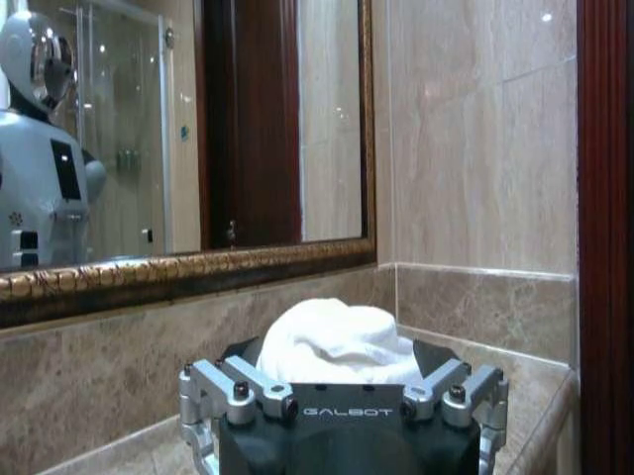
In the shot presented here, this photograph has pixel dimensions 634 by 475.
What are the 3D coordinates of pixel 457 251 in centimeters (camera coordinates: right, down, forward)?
(28.9, 2.1, 68.7)

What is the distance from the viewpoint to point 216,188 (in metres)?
1.451

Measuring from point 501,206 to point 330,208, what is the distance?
43.9cm

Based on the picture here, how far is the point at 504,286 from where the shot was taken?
0.609m

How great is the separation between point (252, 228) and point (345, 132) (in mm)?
561

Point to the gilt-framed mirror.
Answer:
(178, 130)

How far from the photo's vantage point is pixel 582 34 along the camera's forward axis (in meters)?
0.522

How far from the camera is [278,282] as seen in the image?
1.809 ft

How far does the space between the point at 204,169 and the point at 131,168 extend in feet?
3.416

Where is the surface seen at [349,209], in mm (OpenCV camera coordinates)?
(75, -60, 876)

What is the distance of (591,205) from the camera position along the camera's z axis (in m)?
0.515

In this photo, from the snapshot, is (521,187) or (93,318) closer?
(93,318)

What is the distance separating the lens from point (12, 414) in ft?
1.080

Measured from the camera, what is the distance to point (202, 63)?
1422 mm

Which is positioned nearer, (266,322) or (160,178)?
(266,322)

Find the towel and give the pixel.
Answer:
(337, 341)

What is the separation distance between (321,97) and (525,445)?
0.788m

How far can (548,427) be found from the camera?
0.399 m
